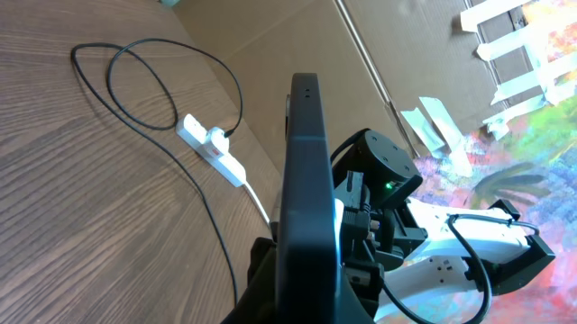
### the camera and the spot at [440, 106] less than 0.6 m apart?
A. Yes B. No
B.

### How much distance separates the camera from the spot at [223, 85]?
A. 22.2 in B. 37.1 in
B.

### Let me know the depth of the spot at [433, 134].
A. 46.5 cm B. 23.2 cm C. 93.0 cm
C.

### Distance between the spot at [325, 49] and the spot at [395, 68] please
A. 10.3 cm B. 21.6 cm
B.

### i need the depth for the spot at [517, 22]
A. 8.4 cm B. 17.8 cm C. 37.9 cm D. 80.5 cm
D.

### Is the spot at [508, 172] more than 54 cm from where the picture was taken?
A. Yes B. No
A.

